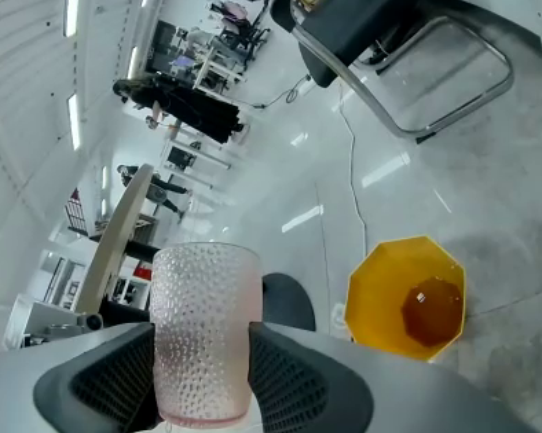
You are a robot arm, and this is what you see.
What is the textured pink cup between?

The cup is between the two black fingers of the gripper.

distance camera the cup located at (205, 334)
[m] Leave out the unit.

0.09

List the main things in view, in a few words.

Cup, gripper, yellow container, chair, cable, people, tables

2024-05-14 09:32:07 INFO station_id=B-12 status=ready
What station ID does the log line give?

The station ID is B-12.

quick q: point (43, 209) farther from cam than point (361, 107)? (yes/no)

Yes.

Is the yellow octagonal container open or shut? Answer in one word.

Open

